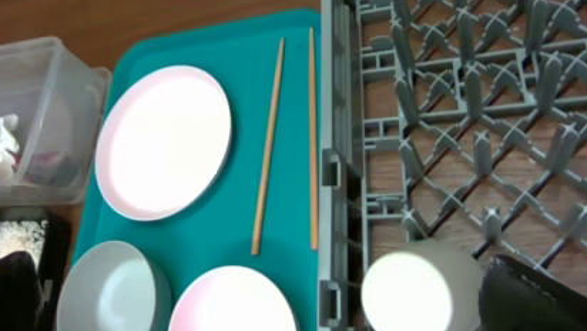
the white cup at pixel (422, 281) depth along approach from the gripper tips:
137 mm
the white cup at pixel (422, 281) lateral offset relative to the gripper:
Right by 98 mm
Image-frame vertical shift to point the jaws at the white cup at pixel (422, 281):
Down
